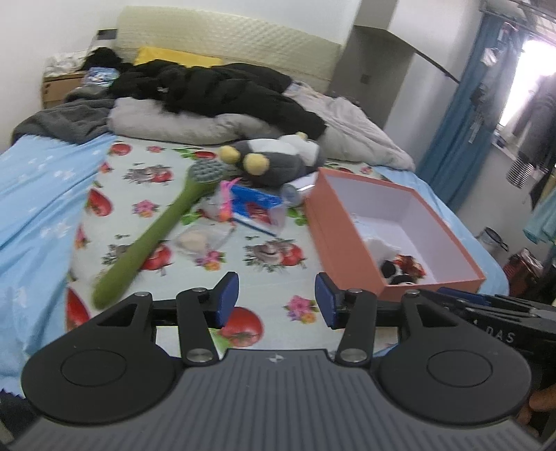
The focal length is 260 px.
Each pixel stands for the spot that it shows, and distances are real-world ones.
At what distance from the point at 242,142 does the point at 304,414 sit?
66.6 centimetres

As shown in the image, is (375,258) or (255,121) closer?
(375,258)

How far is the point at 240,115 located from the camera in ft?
2.58

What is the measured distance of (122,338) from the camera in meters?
0.06

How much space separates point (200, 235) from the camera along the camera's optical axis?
0.46 m

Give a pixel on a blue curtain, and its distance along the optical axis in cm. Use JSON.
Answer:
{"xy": [462, 115], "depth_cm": 193.1}

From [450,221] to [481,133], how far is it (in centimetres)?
166.7

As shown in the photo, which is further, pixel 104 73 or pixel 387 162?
pixel 104 73

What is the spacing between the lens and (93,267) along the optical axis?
32.7cm

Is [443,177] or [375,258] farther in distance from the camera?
[443,177]

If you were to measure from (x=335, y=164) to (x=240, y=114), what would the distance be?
0.39 m

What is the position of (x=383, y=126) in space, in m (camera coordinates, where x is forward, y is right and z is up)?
(2.044, 0.922, 0.805)

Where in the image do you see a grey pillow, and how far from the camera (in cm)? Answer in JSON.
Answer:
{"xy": [174, 125], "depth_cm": 73.5}

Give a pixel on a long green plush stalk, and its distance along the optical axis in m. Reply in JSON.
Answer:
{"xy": [149, 239], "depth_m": 0.403}

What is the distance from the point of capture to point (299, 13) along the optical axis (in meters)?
1.65

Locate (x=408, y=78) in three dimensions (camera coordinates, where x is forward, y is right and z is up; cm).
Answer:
(174.6, 109.8, 117.5)

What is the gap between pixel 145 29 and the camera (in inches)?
53.48

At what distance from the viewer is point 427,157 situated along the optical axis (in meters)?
2.35

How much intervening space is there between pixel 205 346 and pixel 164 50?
203.7 cm

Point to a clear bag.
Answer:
(202, 239)

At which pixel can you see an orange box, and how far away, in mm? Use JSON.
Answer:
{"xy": [315, 212], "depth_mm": 578}

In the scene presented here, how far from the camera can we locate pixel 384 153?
105.9cm
